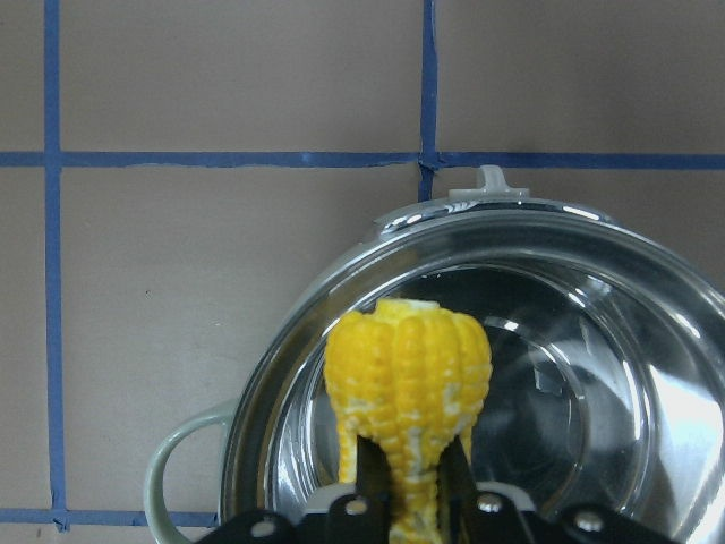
Operator: Estimate the camera's range to the surface at x=530, y=351.
Robot: roughly 31 cm
Operator: Quick check: how far is the surface at x=642, y=143 from the surface at x=602, y=367?
Robot: roughly 15 cm
Operator: Report the depth value at the surface at x=602, y=367.
Robot: roughly 29 cm
Operator: Between the surface at x=113, y=321 and the surface at x=515, y=105, how far is it?
Robot: roughly 30 cm
